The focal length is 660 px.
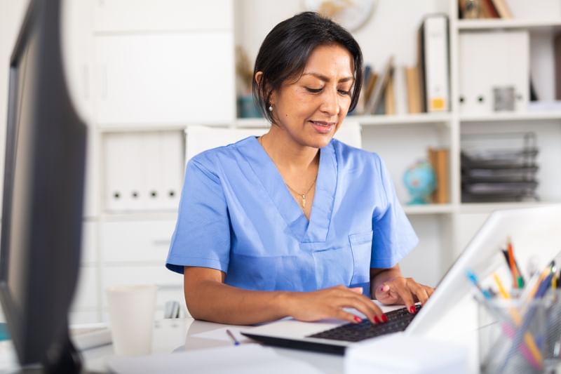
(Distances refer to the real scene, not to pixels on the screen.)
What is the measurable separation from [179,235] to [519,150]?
1.95 metres

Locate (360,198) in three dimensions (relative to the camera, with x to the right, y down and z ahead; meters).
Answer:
(0.18, 0.03, 1.46)

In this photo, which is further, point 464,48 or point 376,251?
point 464,48

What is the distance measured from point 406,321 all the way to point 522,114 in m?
1.94

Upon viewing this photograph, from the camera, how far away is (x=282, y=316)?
1013 millimetres

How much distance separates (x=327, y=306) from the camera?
97 cm

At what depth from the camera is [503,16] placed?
2.68m

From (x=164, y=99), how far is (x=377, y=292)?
1727 millimetres

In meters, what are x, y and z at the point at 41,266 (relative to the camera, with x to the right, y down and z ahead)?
(-0.16, 0.05, 0.44)

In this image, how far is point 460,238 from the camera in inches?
106

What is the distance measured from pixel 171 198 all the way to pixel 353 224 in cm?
147

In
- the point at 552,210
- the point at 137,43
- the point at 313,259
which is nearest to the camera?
the point at 552,210

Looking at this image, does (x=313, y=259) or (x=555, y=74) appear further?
(x=555, y=74)

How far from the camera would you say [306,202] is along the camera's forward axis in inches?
55.9

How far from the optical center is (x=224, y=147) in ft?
4.80

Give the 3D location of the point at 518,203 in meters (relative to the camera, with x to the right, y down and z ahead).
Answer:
(0.97, 0.07, 2.68)

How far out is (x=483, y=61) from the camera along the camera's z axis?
8.86 ft

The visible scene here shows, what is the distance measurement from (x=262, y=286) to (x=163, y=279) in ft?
4.52

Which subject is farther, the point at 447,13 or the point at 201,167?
the point at 447,13

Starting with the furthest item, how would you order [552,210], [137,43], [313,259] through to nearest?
1. [137,43]
2. [313,259]
3. [552,210]

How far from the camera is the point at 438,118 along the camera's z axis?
2.68 m

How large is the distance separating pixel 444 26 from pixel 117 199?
1.53 metres

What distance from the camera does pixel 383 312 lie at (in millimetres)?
1050
